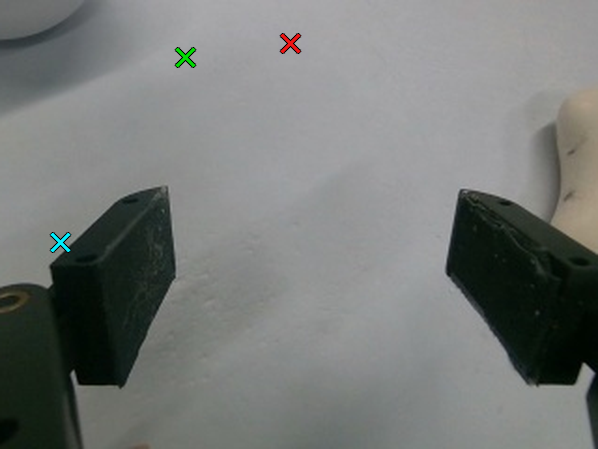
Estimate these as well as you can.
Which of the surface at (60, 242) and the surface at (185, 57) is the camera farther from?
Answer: surface at (185, 57)
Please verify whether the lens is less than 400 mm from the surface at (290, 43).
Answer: yep
